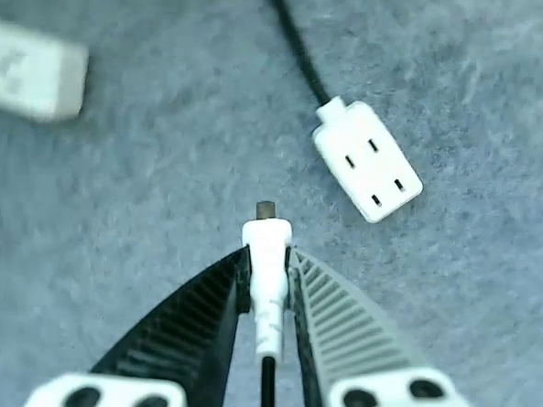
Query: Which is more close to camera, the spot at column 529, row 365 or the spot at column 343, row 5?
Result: the spot at column 343, row 5
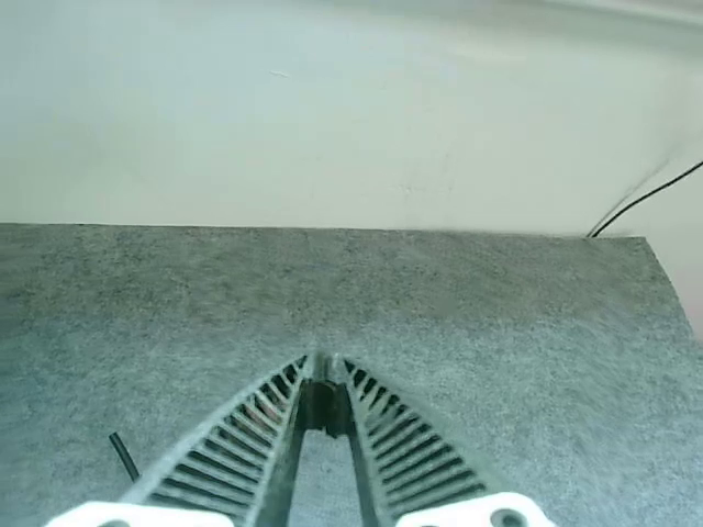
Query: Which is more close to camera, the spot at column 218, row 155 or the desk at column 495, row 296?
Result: the spot at column 218, row 155
